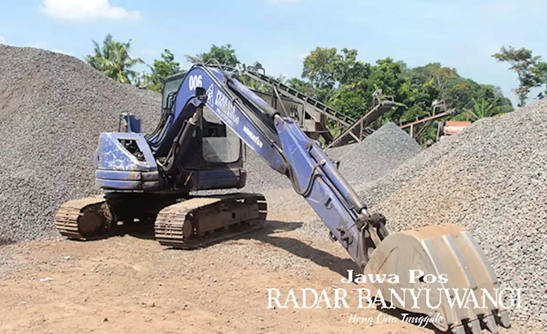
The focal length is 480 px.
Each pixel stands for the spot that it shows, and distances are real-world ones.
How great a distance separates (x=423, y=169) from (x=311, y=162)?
4027 millimetres

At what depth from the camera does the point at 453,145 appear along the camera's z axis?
9055 mm

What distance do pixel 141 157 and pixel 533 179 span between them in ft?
19.5

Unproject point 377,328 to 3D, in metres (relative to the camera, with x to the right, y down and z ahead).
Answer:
(0.94, 1.47, 4.35)

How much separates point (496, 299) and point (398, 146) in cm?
1566

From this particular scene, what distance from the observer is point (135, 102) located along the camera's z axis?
17853 mm

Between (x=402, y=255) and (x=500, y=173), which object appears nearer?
(x=402, y=255)

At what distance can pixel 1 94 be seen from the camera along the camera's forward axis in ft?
49.7

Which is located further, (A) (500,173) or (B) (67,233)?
(B) (67,233)

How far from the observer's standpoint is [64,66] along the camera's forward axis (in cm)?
1738

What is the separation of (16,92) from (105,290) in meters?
12.0

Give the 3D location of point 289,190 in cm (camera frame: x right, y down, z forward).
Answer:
(52, 80, 1593)

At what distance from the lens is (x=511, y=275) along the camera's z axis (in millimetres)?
4736

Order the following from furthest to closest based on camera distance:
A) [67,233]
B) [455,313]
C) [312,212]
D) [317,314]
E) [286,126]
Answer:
[312,212], [67,233], [286,126], [317,314], [455,313]

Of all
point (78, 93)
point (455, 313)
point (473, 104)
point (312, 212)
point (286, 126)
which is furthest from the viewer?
point (473, 104)

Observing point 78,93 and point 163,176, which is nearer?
point 163,176

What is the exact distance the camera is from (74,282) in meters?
5.88

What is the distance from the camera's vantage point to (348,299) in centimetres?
519

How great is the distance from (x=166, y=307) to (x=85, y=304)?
34.4 inches

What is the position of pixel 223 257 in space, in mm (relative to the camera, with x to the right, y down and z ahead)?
(-729, 1320, 7015)

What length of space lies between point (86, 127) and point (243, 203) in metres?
7.29

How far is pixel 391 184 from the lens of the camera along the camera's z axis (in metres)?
8.88

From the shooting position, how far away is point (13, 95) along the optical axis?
15021 millimetres
